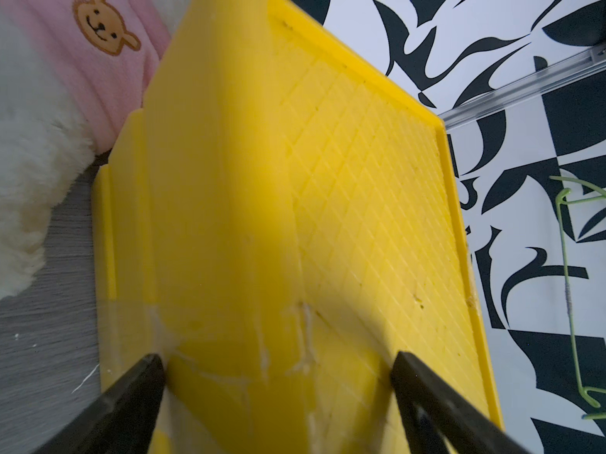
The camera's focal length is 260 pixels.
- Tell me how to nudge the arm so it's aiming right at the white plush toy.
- Centering the claw on the white plush toy means moving it 142 mm to the left and 90 mm up.
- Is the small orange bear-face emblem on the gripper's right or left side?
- From the hand's current position, the small orange bear-face emblem is to the left.
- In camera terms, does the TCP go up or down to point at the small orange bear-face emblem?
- To face the small orange bear-face emblem head-on, the arm should shift in its camera frame up.
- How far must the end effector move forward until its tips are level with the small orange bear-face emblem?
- The axial distance from the jaws to the small orange bear-face emblem is 147 mm.
